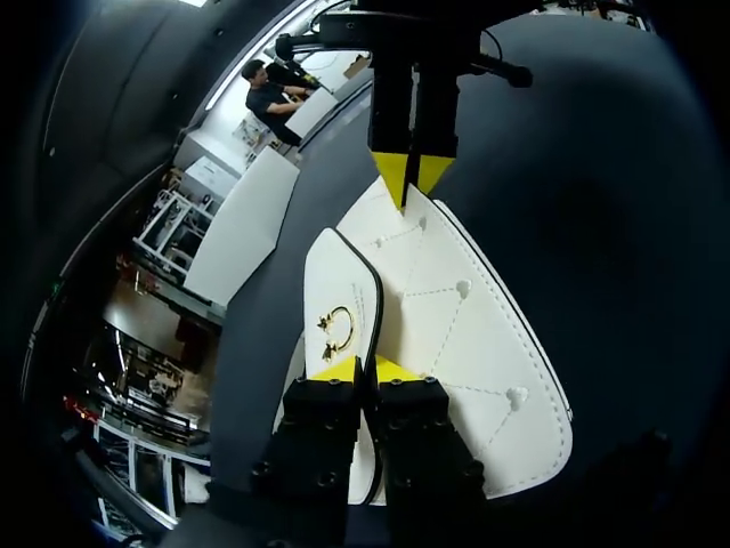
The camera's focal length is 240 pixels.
The front-to-back separation from the point at (470, 194) back to the point at (209, 102) is 10 ft.
Out of the gold clasp at (338, 327) and the bag at (479, 331), closest to the camera is the bag.
The camera's distance to the point at (183, 370) is greater than its distance to the point at (167, 291) by 2 ft.
The distance from the camera to the point at (164, 297) is 7 ft.
